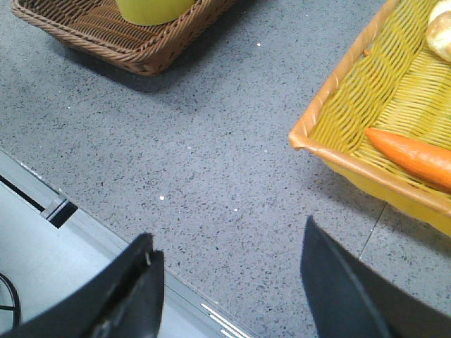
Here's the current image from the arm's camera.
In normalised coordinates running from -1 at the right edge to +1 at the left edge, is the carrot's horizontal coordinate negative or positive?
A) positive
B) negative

B) negative

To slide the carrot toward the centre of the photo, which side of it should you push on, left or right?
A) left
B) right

B) right

